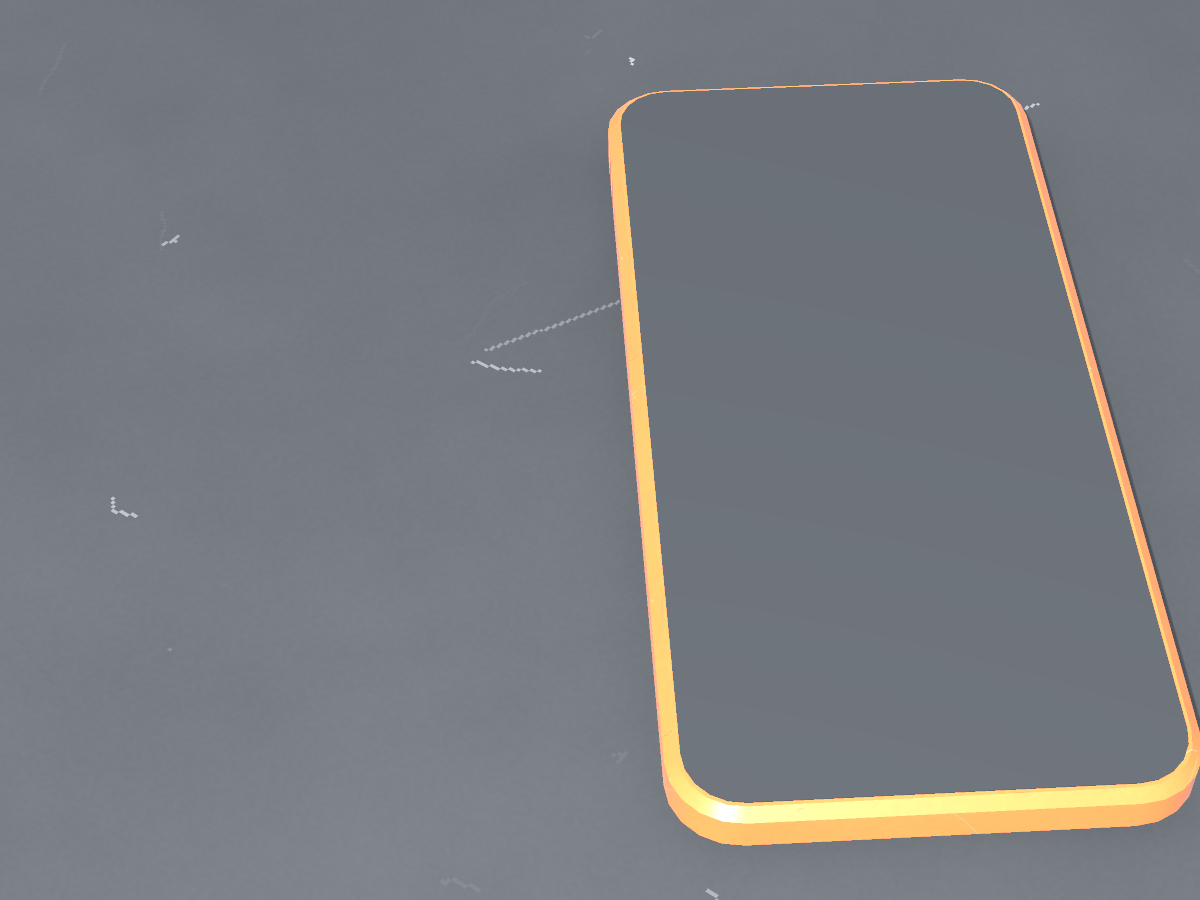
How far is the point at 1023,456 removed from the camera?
316mm

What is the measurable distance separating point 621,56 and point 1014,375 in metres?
0.101

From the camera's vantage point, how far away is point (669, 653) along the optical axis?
0.964 ft

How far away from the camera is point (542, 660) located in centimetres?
30.3

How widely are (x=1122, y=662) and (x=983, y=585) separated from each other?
0.021m

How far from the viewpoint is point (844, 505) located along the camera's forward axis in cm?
31.0

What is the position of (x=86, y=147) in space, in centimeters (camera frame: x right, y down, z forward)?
(-8.5, -5.0, 37.4)

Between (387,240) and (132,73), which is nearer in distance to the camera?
(387,240)

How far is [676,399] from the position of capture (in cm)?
32.4

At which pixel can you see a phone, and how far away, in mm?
(880, 477), 314 mm

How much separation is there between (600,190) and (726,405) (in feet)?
0.193

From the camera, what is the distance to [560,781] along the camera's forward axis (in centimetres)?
29.0

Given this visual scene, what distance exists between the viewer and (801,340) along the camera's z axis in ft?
1.087

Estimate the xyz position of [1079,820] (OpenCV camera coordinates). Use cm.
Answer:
(6.0, 4.6, 28.2)

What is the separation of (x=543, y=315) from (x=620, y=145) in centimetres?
3.4

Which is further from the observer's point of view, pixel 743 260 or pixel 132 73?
pixel 132 73

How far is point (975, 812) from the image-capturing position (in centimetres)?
27.9

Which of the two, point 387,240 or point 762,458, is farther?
point 387,240
